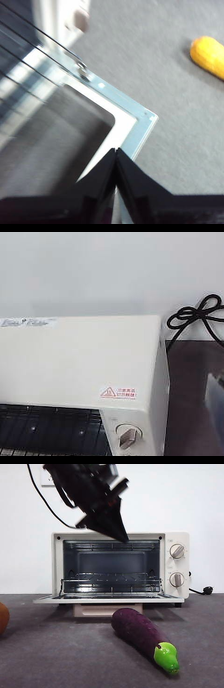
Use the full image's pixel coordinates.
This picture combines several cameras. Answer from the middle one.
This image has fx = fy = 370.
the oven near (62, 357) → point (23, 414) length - 161 mm
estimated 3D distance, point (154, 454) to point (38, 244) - 475 mm
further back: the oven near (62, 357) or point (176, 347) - point (176, 347)
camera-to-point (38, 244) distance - 759 mm
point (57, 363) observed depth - 578 mm
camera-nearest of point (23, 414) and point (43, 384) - point (43, 384)
